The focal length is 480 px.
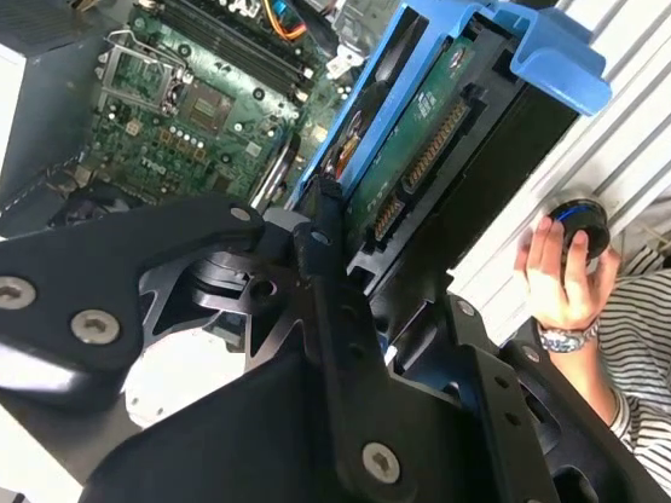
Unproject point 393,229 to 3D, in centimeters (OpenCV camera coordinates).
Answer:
(1.5, -0.6, 12.7)

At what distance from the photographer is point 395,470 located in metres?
0.064

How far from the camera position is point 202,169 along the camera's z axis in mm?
492

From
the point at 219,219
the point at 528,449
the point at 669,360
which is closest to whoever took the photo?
the point at 528,449

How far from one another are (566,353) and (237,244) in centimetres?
58.5

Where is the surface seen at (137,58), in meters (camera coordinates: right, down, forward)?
(-0.180, -0.175, 0.433)

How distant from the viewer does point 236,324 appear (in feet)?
1.391

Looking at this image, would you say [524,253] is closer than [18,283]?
No

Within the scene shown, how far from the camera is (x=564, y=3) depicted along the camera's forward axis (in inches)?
16.39

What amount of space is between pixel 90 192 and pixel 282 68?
206 mm

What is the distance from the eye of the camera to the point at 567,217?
0.490 metres

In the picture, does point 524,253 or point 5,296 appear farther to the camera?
point 524,253

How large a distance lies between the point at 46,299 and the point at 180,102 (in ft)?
1.408

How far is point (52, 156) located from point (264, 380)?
1.440 feet

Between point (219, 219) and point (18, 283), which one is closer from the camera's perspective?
point (18, 283)

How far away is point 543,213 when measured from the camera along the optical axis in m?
0.518

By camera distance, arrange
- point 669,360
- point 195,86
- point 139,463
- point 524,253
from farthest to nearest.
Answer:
point 669,360 → point 524,253 → point 195,86 → point 139,463

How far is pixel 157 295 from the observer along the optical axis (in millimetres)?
93

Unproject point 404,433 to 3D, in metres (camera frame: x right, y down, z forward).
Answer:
(0.010, 0.027, 0.070)

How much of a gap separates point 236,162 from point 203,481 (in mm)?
453

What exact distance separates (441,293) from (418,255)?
1.2cm

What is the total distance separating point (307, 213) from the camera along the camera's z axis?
0.145m

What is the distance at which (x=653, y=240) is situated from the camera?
0.752 metres
